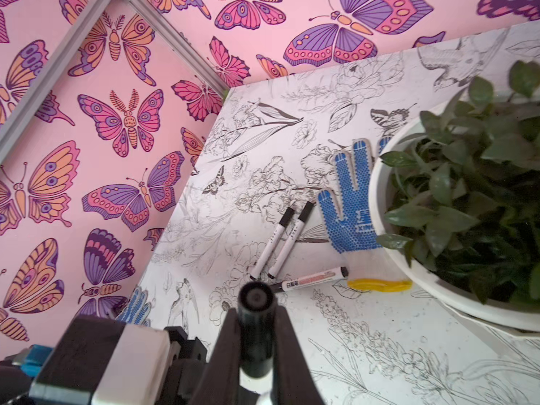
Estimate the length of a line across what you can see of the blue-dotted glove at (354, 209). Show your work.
Physical size ≈ 21.4 cm
Endpoints: (337, 152), (378, 290)
Size in the image = √((378 - 337)² + (290 - 152)²) = 144 px
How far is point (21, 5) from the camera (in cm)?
51.0
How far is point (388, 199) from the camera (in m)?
0.228
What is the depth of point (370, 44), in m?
0.475
